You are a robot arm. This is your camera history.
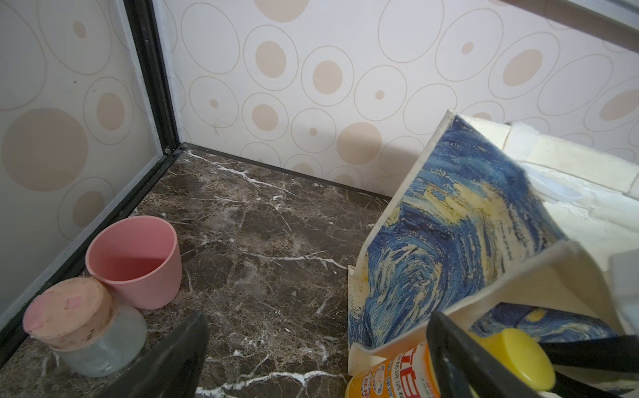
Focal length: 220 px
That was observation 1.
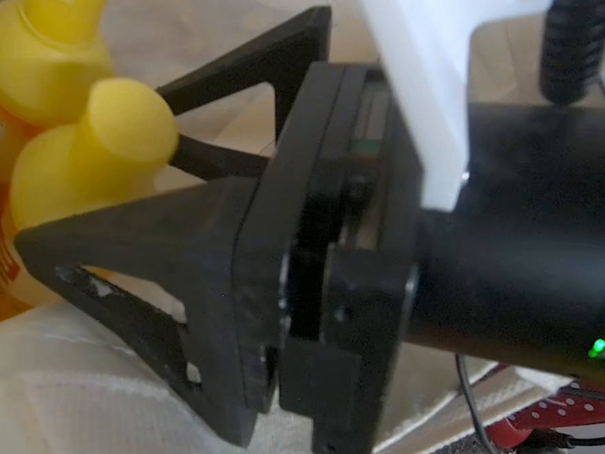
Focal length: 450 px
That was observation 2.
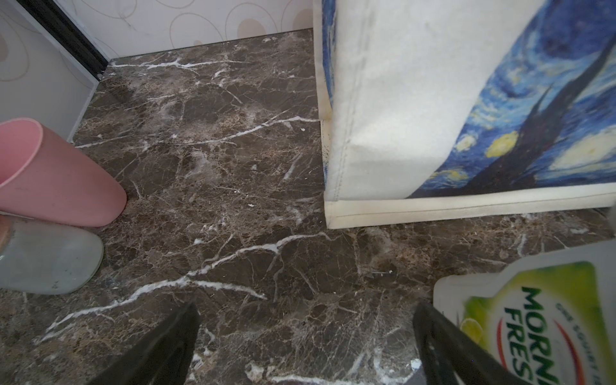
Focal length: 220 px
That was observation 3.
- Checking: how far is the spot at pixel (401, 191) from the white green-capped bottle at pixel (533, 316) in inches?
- 3.5 inches
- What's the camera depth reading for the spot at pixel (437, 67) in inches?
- 3.2 inches
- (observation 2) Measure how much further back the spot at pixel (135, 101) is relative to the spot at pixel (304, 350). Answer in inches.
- 1.6 inches
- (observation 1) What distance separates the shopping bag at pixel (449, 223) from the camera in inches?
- 7.3 inches
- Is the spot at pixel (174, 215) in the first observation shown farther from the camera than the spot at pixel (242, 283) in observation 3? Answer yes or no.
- yes
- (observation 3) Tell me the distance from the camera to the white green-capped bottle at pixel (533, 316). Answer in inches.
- 4.1 inches
